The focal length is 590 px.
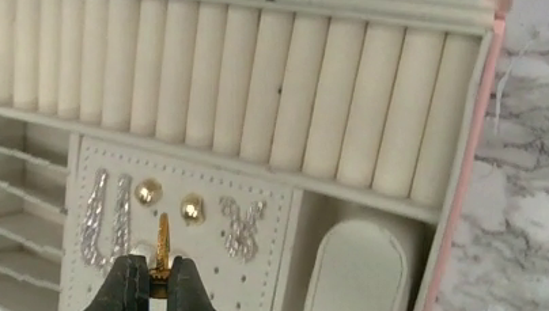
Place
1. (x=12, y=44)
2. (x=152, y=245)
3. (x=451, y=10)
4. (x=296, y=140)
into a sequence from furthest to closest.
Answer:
(x=12, y=44)
(x=152, y=245)
(x=296, y=140)
(x=451, y=10)

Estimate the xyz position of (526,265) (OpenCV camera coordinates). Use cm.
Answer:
(10.9, 4.9, 27.6)

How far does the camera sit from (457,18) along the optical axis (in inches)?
8.00

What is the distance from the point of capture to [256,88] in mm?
234

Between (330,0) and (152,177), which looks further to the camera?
(152,177)

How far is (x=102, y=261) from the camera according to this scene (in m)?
0.259

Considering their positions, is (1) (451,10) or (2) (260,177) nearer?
(1) (451,10)

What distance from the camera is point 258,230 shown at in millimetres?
234

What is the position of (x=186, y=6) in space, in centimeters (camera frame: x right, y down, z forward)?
(-3.6, -6.0, 23.9)

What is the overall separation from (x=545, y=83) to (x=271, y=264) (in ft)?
0.448

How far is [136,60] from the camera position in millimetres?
252

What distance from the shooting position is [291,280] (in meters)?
0.231

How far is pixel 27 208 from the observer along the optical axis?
29.6cm

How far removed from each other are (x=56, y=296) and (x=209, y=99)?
13.3cm

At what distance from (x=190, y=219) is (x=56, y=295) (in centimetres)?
9.6

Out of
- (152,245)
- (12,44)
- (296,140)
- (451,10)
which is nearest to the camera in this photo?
(451,10)

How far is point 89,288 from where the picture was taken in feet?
0.862

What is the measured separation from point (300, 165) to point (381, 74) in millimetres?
44

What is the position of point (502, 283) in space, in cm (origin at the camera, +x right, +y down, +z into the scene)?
(10.1, 5.8, 28.0)

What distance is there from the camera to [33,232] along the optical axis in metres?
0.285

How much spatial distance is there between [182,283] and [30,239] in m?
0.194

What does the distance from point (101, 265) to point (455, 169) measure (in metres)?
0.155
